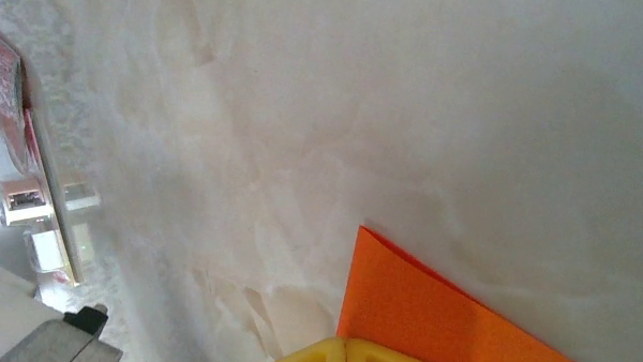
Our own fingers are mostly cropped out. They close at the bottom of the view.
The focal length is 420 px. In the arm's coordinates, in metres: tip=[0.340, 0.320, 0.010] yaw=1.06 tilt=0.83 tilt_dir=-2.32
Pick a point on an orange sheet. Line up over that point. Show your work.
Orange sheet: pixel (401, 306)
Spot straight below the gripper: (353, 356)
Gap right in the image ≈ 0.014 m
Gap up in the image ≈ 0.018 m
Image right, in the arm's axes = (cos(yaw), sin(yaw)) = (cos(1.06), sin(1.06)) = (0.489, 0.872)
Image up, in the arm's axes = (-sin(yaw), cos(yaw)) = (-0.872, 0.489)
Move = gap right · image right + gap up · image up = 0.014 · (0.489, 0.872) + 0.018 · (-0.872, 0.489) = (-0.009, 0.021) m
Target = tip + move = (0.340, 0.320) + (-0.009, 0.021) = (0.331, 0.341) m
Length of the move = √((-0.009)² + 0.021²) = 0.023 m
Lined up before the move (within 0.02 m)? 0.023 ≥ 0.02, so no
